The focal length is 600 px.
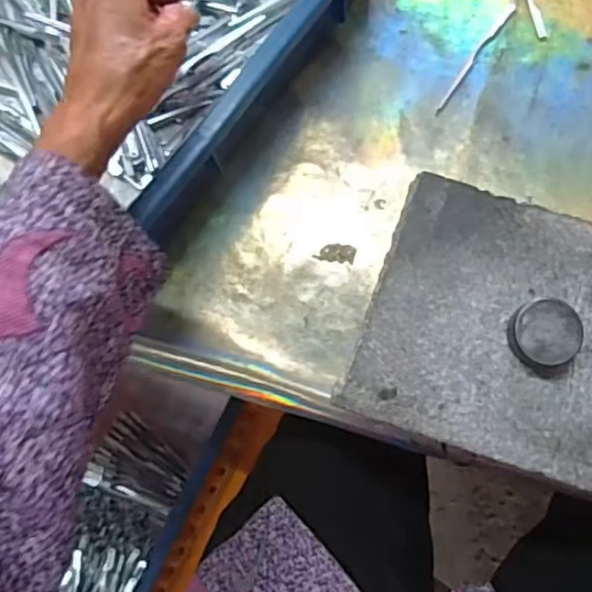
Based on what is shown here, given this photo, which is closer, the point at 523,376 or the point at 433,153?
the point at 523,376

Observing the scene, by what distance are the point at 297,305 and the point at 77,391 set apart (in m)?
0.171

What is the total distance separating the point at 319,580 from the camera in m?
0.418

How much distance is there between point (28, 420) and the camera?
26.7 centimetres

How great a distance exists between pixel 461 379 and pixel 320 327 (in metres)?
0.112

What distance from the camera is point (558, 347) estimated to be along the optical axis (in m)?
0.318

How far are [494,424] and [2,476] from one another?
237 mm

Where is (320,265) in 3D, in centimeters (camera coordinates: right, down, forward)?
(1.9, -2.2, 42.2)

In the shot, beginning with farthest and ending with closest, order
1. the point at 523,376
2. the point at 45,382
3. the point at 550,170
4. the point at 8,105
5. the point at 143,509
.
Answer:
the point at 143,509, the point at 8,105, the point at 550,170, the point at 523,376, the point at 45,382

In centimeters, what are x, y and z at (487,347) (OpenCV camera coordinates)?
(11.2, 3.0, 34.1)

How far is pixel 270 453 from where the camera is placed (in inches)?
20.40

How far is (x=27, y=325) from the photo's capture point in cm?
27.5

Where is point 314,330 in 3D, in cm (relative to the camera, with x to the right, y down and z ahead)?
(1.5, 2.3, 41.6)

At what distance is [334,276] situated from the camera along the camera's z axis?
419 millimetres

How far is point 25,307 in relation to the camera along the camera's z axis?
27.7 cm

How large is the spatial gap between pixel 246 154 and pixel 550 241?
226 millimetres

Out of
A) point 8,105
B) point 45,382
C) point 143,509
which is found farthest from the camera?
point 143,509

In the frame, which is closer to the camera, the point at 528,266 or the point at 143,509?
the point at 528,266

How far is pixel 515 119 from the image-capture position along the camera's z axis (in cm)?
42.1

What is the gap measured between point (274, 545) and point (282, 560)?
0.040 ft

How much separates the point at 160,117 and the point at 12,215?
180mm

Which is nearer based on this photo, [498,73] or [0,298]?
[0,298]

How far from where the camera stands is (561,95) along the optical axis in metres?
0.421
